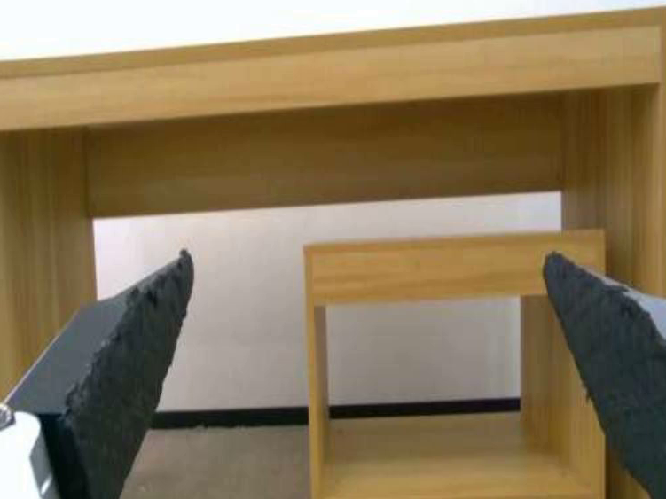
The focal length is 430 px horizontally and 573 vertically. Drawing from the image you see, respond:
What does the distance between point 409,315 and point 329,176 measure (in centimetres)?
49.1

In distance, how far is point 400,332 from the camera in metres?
1.414

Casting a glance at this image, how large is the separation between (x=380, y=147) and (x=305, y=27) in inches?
19.69

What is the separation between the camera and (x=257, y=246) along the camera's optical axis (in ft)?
4.796

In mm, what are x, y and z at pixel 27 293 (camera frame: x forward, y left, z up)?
(950, 691, -75)

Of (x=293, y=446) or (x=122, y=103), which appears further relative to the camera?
(x=293, y=446)

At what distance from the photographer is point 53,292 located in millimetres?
1037

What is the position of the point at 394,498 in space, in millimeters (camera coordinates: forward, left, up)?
(835, -121, -375)

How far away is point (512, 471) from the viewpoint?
89.8 cm

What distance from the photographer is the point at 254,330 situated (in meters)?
1.461

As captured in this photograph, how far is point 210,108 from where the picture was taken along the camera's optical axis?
0.810 metres

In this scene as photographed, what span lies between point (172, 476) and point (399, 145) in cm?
92.2

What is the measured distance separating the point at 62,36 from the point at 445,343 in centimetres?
151.1

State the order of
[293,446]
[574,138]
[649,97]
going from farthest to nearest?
[293,446]
[574,138]
[649,97]

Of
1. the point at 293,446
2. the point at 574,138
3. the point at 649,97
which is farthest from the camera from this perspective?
the point at 293,446

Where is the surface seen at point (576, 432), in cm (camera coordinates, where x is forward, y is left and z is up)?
(86.8, -50.9, -28.6)

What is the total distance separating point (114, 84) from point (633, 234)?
3.390 ft

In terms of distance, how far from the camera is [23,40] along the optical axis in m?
1.465

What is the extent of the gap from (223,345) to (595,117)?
119.3 centimetres

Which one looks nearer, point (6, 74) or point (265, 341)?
point (6, 74)

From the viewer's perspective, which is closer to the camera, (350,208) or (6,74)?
(6,74)

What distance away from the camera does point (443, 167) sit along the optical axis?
1121 millimetres

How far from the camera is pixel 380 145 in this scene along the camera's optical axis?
1129 mm
